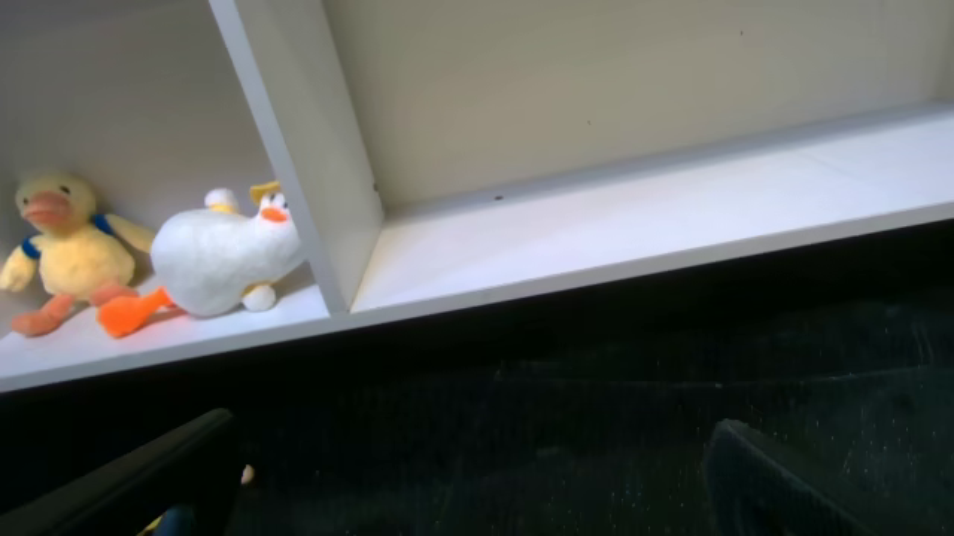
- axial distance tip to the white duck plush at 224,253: 22.3 cm.
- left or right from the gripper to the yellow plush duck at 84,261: Left.
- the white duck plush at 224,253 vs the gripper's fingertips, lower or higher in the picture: Higher.
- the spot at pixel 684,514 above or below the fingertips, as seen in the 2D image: Below.
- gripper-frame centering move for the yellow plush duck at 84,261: Left 33.1 cm and down 10.9 cm.
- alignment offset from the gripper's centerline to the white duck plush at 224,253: Left 17.6 cm and down 7.3 cm.
